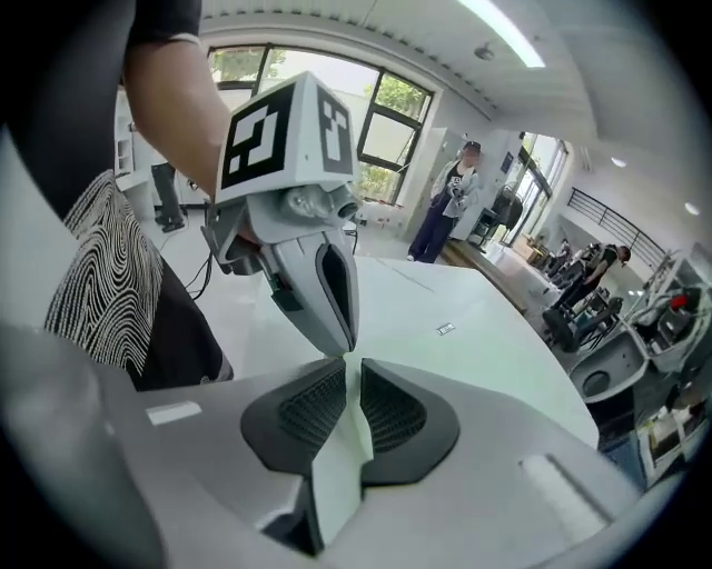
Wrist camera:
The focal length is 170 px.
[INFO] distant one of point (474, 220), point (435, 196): Point (474, 220).
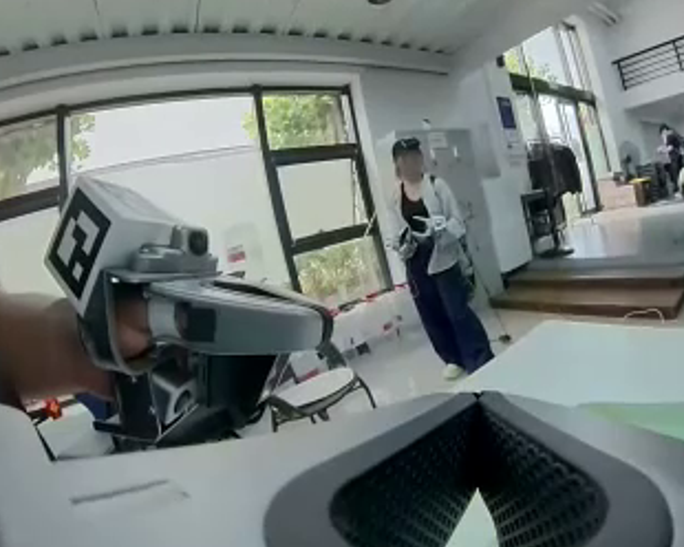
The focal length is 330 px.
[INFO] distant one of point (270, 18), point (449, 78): Point (449, 78).
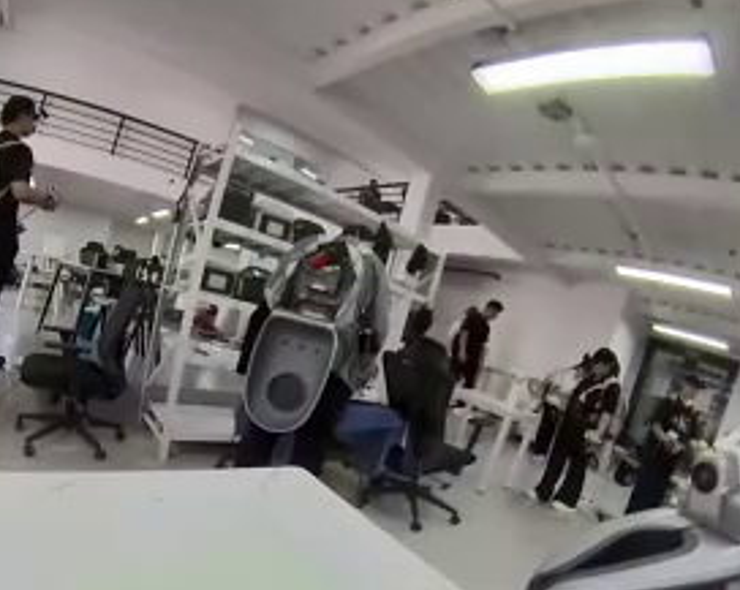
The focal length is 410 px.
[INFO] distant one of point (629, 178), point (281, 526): Point (629, 178).
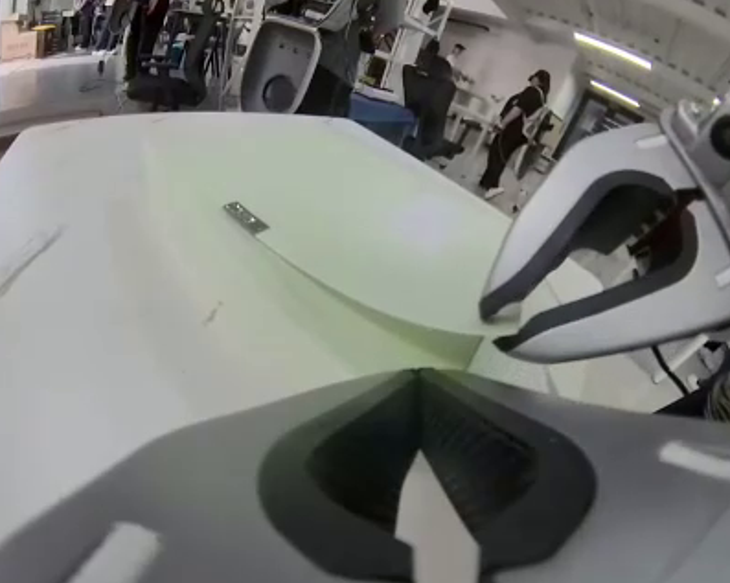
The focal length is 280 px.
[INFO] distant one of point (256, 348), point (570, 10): Point (570, 10).
